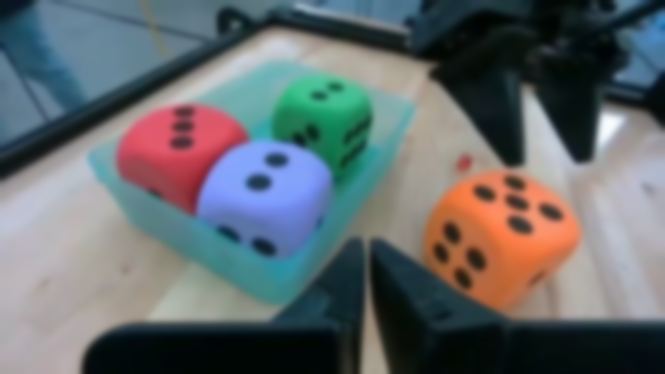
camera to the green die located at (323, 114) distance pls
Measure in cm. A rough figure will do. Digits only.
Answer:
30
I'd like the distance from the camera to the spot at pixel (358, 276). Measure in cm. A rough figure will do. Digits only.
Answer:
8
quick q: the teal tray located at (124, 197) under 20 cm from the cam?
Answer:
No
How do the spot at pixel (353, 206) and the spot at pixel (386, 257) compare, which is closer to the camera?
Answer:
spot at pixel (386, 257)
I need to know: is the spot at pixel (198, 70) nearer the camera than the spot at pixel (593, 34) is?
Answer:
No
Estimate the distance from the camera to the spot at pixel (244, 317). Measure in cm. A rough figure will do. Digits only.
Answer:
24
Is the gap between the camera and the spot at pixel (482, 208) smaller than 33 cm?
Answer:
Yes
